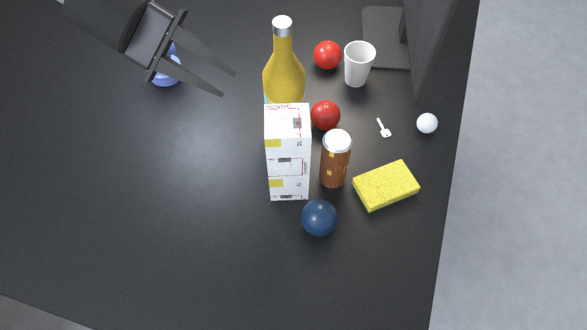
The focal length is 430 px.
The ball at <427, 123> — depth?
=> 34.6 inches.
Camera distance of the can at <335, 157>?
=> 29.2 inches.
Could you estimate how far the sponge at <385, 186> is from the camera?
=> 32.1 inches.
